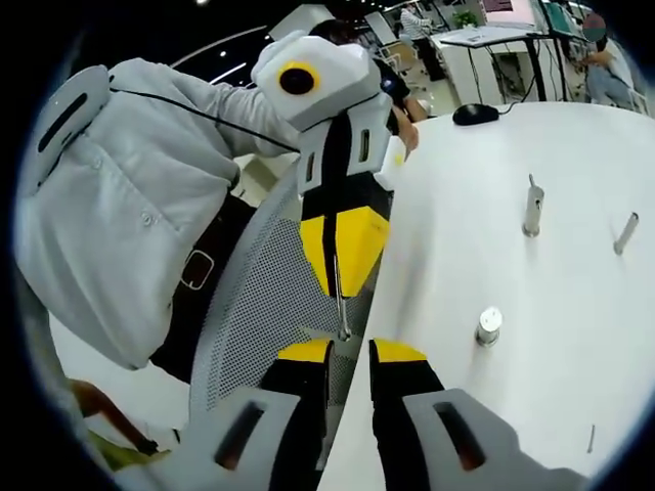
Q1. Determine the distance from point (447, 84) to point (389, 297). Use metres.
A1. 3.425 metres.

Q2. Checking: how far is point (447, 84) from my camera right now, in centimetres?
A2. 218.4 centimetres.

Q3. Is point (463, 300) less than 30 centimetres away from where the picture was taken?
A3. Yes.

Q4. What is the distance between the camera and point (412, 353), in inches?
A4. 3.4 inches.

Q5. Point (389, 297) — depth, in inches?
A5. 10.2 inches.

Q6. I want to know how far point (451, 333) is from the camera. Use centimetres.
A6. 19.0 centimetres.

